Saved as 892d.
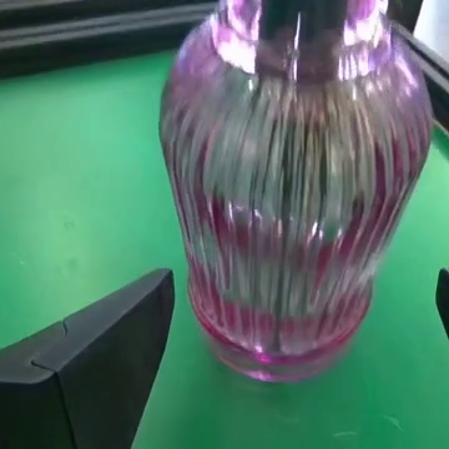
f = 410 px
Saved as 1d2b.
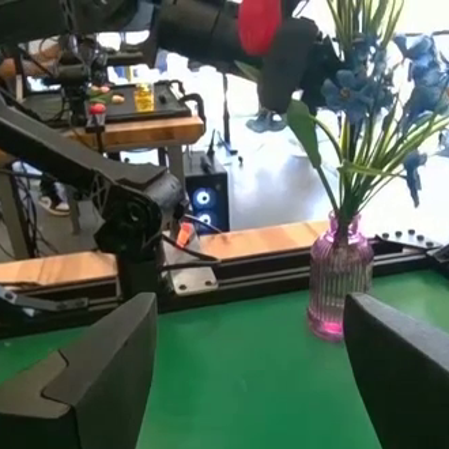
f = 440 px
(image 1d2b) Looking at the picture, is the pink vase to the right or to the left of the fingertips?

right

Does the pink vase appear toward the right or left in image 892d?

right

